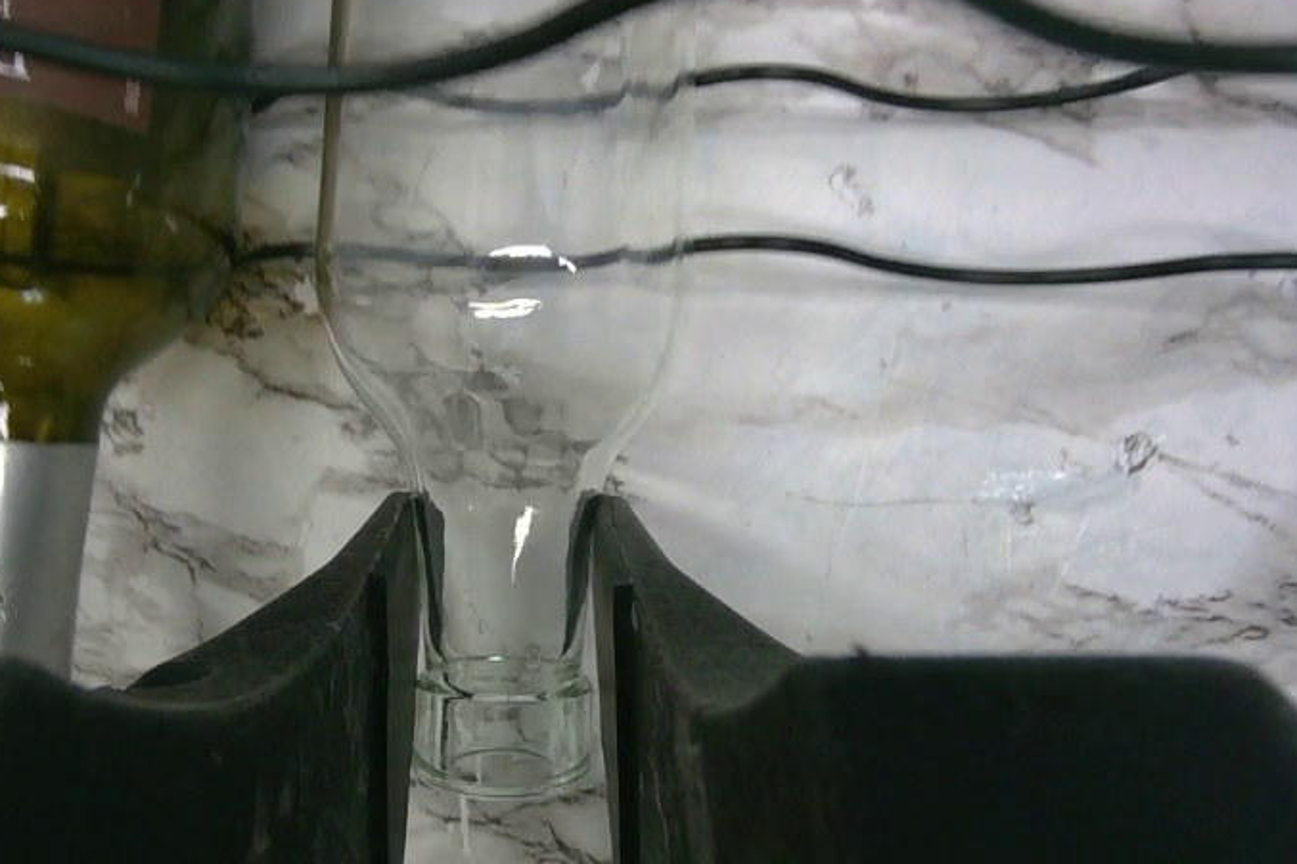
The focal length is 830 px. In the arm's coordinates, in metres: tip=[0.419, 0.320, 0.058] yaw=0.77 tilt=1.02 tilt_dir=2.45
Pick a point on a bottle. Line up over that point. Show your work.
Bottle: pixel (18, 194)
Spot straight below the gripper: (550, 515)
Offset right in the image ~ -0.076 m
Offset up in the image ~ 0.053 m
Image right, in the arm's axes = (cos(yaw), sin(yaw)) = (cos(0.77), sin(0.77)) = (0.718, 0.696)
Image up, in the arm's axes = (-sin(yaw), cos(yaw)) = (-0.696, 0.718)
Move = offset right * image right + offset up * image up = -0.076 * (0.718, 0.696) + 0.053 * (-0.696, 0.718) = (-0.091, -0.015) m
Target = tip + move = (0.419, 0.320) + (-0.091, -0.015) = (0.328, 0.305) m
Distance to move = sqrt((-0.091)**2 + (-0.015)**2) = 0.092 m
Already lined up (within 0.02 m)? 0.092 >= 0.02, so no
